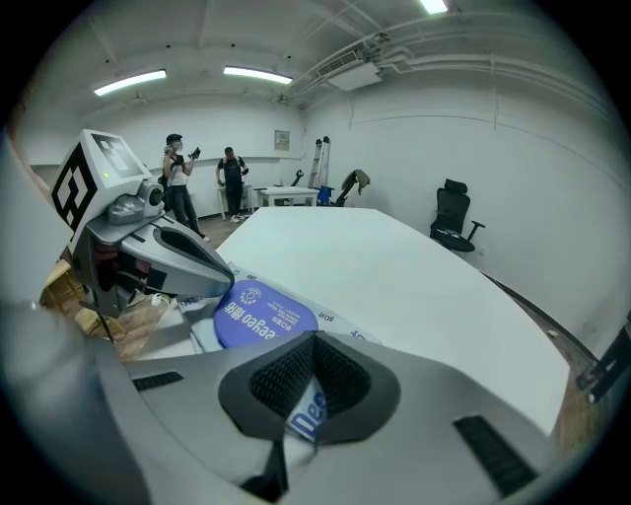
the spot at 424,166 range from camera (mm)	1796
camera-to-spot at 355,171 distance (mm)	2145
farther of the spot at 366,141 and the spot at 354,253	spot at 366,141
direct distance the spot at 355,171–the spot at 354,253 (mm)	2358
